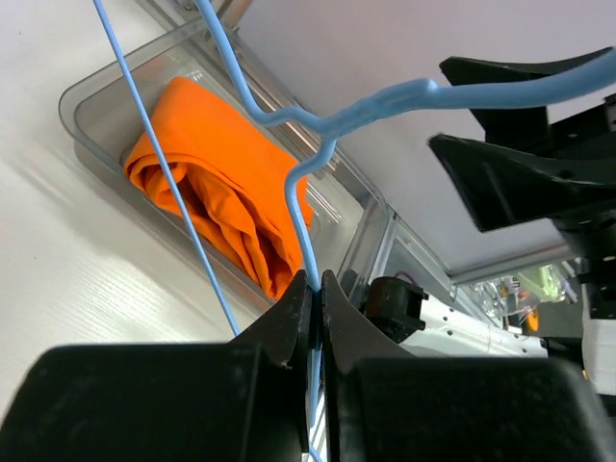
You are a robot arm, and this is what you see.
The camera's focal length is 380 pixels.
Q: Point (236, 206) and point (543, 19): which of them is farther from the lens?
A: Point (543, 19).
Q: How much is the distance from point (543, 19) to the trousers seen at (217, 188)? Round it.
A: ~48 centimeters.
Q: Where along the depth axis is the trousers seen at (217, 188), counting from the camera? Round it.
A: ~38 centimeters.
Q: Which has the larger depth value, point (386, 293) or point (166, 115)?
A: Point (386, 293).
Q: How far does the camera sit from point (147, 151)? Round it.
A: ~36 centimeters.
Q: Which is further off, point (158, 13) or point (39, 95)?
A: Point (158, 13).
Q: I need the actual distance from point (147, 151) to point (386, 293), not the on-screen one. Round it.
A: ~34 centimeters.
